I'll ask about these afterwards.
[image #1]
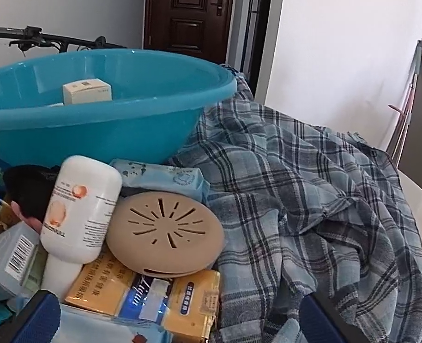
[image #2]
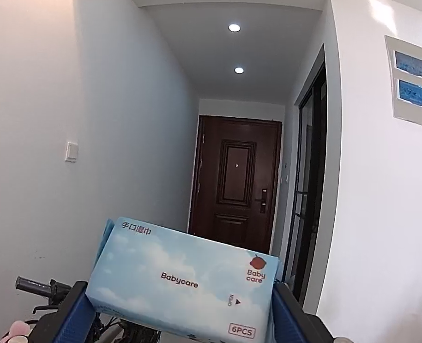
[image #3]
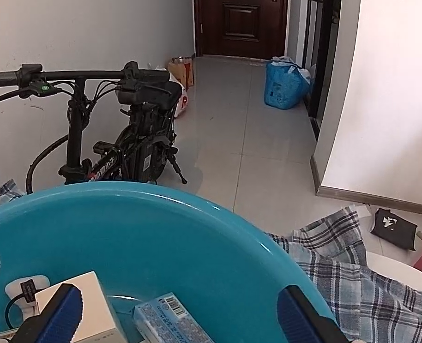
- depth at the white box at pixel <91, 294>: 7 inches
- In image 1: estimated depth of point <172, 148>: 11 inches
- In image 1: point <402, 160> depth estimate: 60 inches
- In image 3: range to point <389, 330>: 8 inches
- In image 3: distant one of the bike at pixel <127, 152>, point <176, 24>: point <176, 24>
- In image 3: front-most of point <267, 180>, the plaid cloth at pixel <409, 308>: the plaid cloth at pixel <409, 308>
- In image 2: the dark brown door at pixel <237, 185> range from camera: 158 inches
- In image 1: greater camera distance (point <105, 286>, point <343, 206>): point <343, 206>
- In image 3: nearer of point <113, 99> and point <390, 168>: point <390, 168>
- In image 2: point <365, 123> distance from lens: 50 inches
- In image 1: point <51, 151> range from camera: 7 inches
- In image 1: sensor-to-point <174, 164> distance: 11 inches
